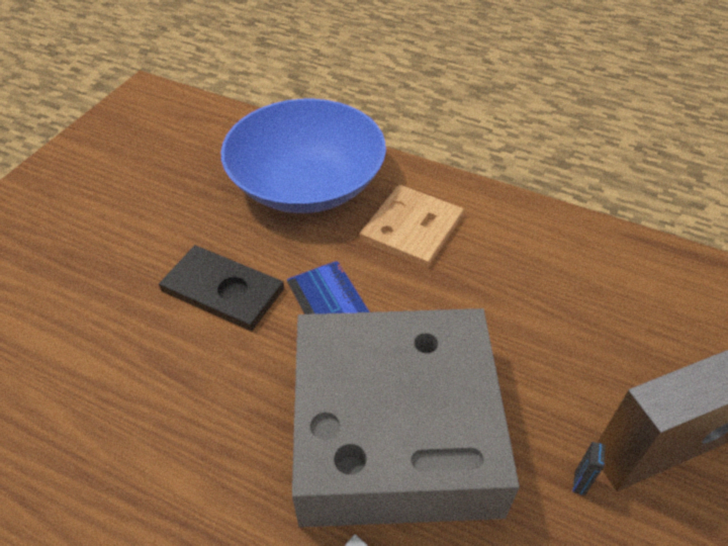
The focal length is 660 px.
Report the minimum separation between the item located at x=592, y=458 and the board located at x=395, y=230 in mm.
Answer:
around 227 mm
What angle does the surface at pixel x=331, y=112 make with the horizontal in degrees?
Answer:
around 64°
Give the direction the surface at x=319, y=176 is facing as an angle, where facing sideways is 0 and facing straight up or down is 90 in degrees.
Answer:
around 90°
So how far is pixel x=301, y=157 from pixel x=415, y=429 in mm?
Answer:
around 377 mm
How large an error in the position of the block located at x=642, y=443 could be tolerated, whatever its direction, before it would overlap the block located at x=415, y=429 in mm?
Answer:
around 75 mm
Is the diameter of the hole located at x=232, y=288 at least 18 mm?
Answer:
yep
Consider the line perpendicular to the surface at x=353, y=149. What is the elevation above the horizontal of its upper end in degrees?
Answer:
around 45°
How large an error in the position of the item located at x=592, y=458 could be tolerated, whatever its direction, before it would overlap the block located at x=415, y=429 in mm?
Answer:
around 53 mm
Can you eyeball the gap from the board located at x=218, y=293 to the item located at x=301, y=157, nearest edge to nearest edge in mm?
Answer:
around 63 mm
